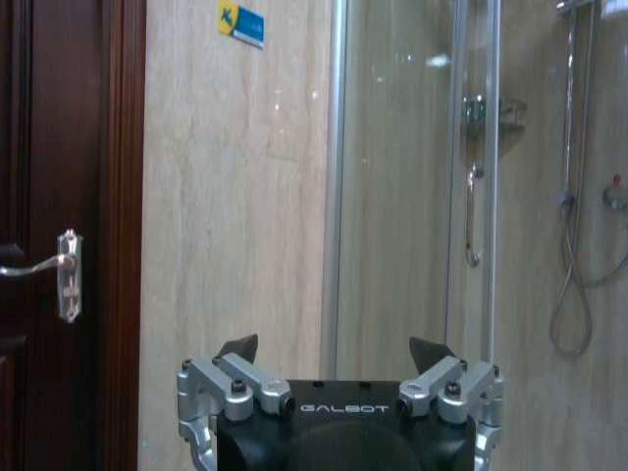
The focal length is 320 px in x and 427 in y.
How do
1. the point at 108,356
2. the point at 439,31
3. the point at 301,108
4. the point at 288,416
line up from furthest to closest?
1. the point at 301,108
2. the point at 439,31
3. the point at 108,356
4. the point at 288,416

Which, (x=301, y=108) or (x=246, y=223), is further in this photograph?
(x=301, y=108)

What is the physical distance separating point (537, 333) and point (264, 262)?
92.4cm

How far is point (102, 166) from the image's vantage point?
65.6 cm

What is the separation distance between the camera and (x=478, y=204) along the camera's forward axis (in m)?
0.640

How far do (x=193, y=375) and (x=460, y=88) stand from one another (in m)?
0.695

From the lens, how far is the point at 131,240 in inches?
25.56

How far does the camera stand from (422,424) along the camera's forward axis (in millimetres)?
122

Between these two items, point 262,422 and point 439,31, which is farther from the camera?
point 439,31

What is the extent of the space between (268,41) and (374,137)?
34.2cm

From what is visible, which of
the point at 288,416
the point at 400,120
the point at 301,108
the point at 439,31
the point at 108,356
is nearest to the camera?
the point at 288,416

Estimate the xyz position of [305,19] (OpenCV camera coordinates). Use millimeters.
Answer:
(-32, -470, 913)

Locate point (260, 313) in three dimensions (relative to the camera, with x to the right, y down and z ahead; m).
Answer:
(-0.150, 0.151, 0.844)

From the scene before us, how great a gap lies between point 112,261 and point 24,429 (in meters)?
0.321

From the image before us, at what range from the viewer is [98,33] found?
2.273 ft

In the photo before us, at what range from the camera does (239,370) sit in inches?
5.63

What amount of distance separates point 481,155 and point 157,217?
0.696 meters

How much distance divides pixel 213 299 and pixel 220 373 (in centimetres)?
66.0

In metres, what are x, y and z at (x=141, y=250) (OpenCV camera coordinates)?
(-0.367, 0.021, 0.665)

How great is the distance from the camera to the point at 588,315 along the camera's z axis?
1.012 meters

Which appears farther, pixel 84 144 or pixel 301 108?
pixel 301 108

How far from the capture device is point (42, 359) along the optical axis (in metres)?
0.662

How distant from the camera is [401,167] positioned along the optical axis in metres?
0.790
